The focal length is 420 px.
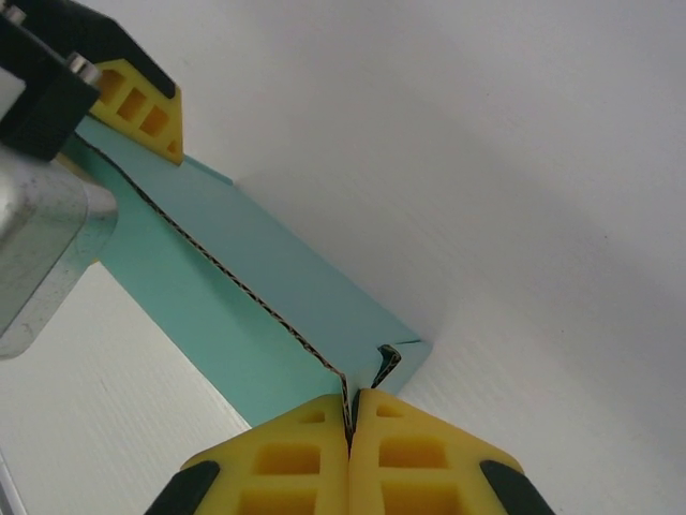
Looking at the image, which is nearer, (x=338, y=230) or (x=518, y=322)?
(x=518, y=322)

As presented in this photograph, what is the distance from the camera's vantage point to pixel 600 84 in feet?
0.673

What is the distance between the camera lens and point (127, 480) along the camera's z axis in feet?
0.786

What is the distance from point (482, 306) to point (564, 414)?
2.29 inches

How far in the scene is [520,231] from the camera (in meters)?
0.203

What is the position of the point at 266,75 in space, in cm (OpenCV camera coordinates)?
(-5.0, -11.5, 26.5)

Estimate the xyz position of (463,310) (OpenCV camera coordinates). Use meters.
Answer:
(0.058, 0.026, 0.204)

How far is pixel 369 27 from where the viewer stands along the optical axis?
9.83 inches

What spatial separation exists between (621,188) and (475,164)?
67 mm

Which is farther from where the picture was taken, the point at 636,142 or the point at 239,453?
the point at 636,142

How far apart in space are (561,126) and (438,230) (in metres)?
0.079

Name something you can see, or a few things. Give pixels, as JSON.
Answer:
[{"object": "box", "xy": [247, 252]}]

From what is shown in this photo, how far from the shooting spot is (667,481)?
0.169 m

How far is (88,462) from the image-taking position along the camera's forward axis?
0.249 meters

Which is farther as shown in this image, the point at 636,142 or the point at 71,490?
the point at 71,490

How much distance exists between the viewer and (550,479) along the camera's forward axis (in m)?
0.180

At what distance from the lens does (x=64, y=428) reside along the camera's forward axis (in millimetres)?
259

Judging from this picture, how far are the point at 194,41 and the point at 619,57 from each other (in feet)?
0.851
